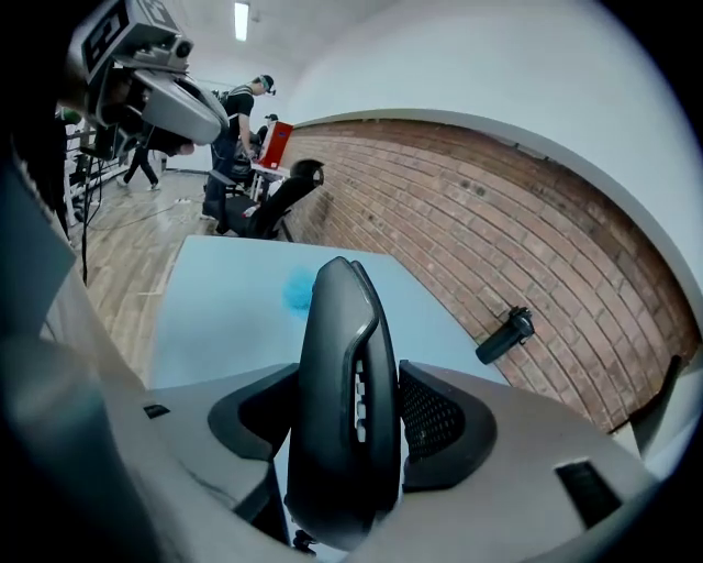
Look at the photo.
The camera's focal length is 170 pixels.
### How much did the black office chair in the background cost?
The photo can't tell us what the chair cost.

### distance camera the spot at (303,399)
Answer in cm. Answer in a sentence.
That's 9cm.

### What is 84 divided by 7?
12

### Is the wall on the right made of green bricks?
No, the bricks on that wall are reddish-brown, not green.

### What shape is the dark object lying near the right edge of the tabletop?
It is roughly cylindrical, with a wider end.

